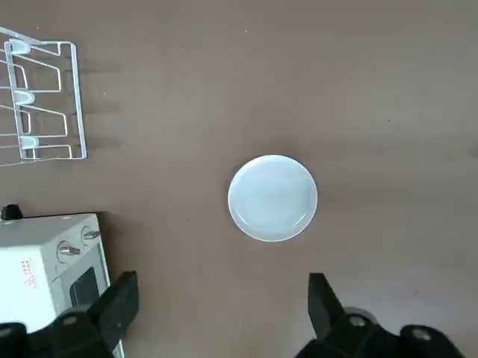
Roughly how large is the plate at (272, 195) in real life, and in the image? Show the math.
True size ≈ 18.6 cm
Edge pixels: (228, 198), (317, 198)
Size in the image = 317 - 228 = 89 px
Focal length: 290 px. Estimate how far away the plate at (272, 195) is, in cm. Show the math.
Depth = focal length * true size / size in the image = 290 * 18.6 / 89 = 60.6 cm
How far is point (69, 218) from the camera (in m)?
0.59
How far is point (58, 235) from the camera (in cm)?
48.3
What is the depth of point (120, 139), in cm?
60.4
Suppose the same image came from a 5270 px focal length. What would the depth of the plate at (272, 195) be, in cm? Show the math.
Depth = focal length * true size / size in the image = 5270 * 18.6 / 89 = 1101.4 cm
